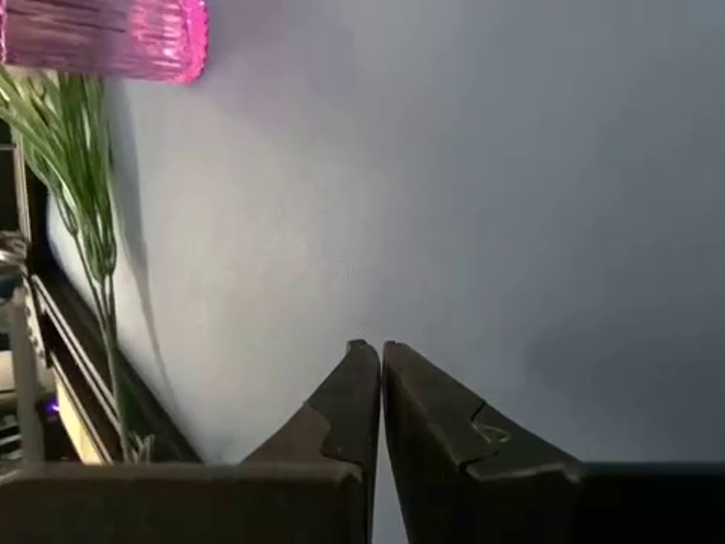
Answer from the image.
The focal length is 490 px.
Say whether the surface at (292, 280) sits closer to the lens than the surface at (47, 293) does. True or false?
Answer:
True.
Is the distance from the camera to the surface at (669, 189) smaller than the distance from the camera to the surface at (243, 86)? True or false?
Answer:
True.
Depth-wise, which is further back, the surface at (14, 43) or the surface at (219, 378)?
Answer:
That would be the surface at (219, 378).
